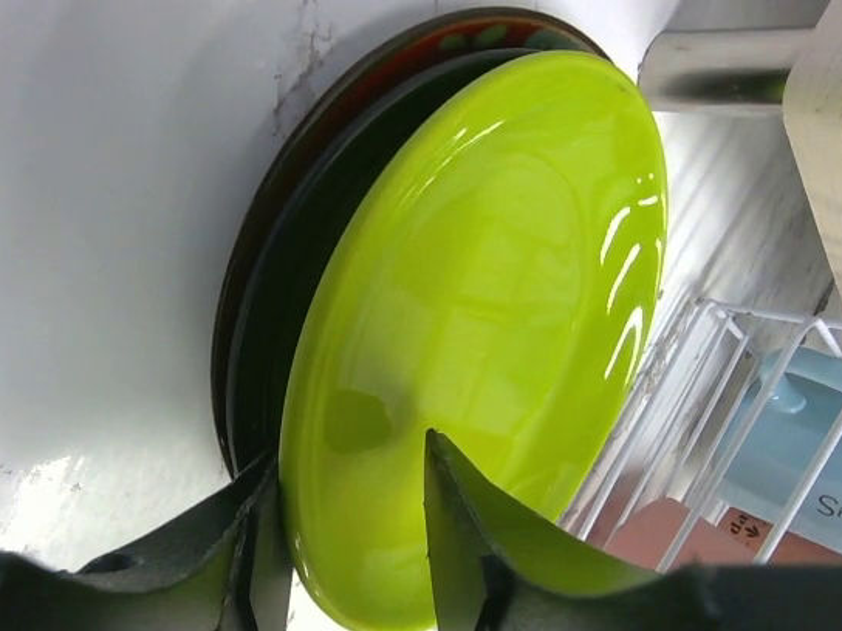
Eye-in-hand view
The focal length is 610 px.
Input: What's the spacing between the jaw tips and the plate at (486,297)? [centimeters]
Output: roughly 5.6 cm
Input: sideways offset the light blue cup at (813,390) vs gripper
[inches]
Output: About 8.6 in right.
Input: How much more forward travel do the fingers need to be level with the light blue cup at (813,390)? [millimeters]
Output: That'd be 98 mm.
